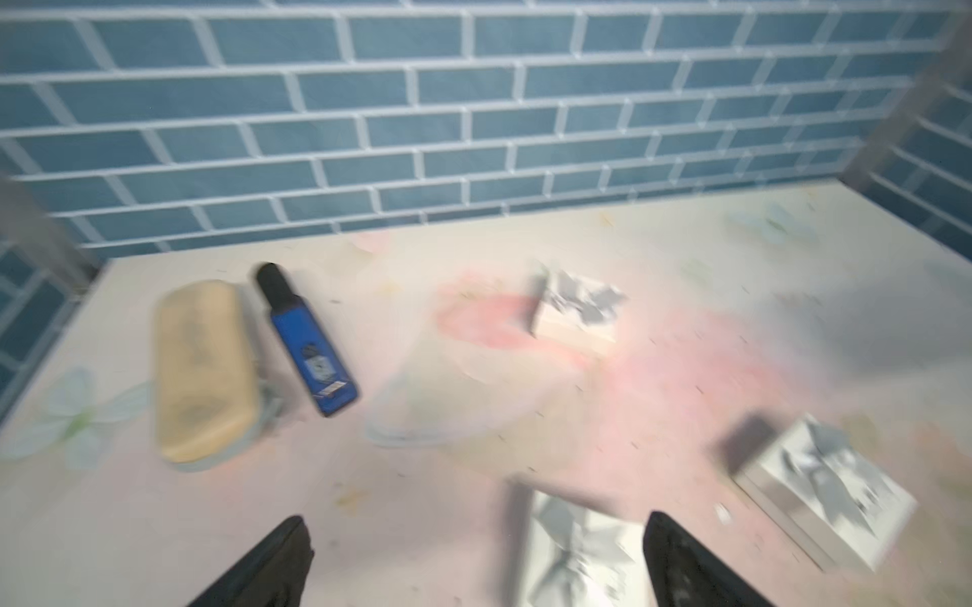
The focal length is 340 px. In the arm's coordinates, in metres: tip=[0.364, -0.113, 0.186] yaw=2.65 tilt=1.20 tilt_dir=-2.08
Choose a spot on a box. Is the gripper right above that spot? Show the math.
Box: pixel (828, 496)
Where the gripper would land: (461, 594)
Gap right in the image ≈ 0.245 m
Gap up in the image ≈ 0.046 m
Image right, in the arm's axes = (cos(yaw), sin(yaw)) = (cos(2.65), sin(2.65)) = (-0.882, 0.472)
Image up, in the arm's axes = (-sin(yaw), cos(yaw)) = (-0.472, -0.882)
Move = gap right × image right + gap up × image up = 0.245 × (-0.882, 0.472) + 0.046 × (-0.472, -0.882) = (-0.238, 0.075) m
Target = tip + move = (0.364, -0.113) + (-0.238, 0.075) = (0.126, -0.038) m
Length of the move = √((-0.238)² + 0.075²) = 0.250 m
Lined up (within 0.02 m)? 0.250 ≥ 0.02, so no
